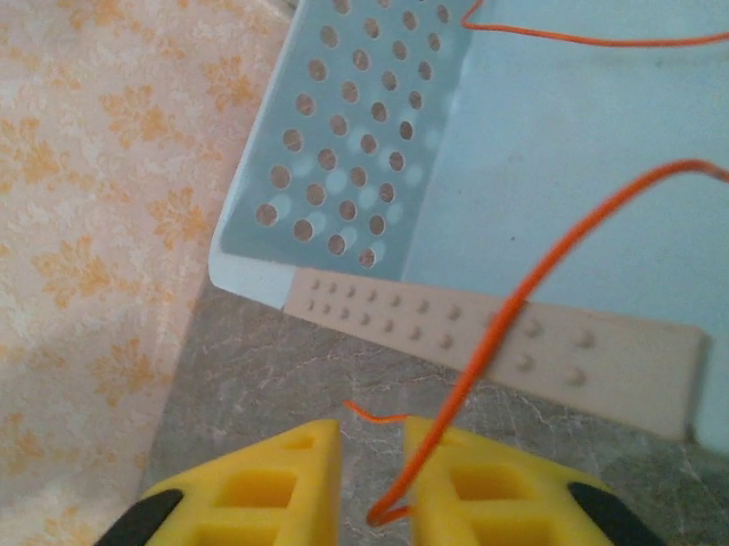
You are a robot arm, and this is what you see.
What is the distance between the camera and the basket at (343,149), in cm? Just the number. 17.7
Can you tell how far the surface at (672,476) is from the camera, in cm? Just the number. 10.7
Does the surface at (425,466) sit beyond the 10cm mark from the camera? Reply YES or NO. NO.
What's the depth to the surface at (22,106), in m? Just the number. 0.332
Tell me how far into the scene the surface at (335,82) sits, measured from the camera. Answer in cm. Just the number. 17.3
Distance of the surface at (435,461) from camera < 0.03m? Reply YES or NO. NO.
